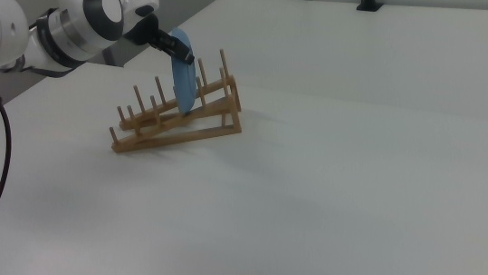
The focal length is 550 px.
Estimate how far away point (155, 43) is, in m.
1.132
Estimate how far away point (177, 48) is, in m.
1.126
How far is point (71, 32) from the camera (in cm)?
91.2
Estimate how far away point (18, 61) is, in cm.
86.6
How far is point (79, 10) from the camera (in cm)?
90.4
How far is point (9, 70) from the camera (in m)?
0.871
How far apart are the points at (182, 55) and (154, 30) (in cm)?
8.1
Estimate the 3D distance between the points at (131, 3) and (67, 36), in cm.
15.4
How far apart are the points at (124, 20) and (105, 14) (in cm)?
11.5
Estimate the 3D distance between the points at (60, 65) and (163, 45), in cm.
23.6
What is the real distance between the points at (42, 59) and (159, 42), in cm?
24.8
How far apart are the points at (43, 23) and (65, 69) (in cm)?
8.6
